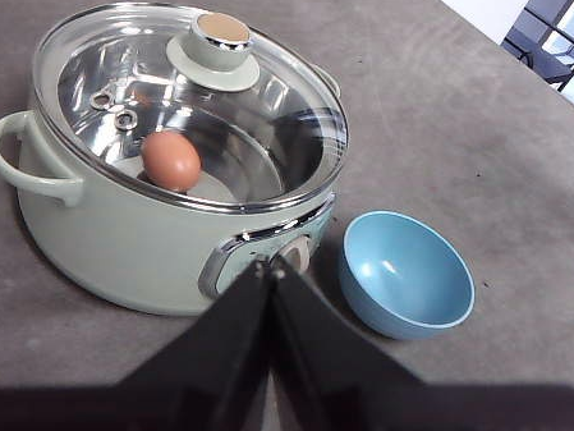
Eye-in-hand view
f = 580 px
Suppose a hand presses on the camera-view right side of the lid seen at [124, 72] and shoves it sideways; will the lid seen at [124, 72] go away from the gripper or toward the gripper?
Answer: away from the gripper
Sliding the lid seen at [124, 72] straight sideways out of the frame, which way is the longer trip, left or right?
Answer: right
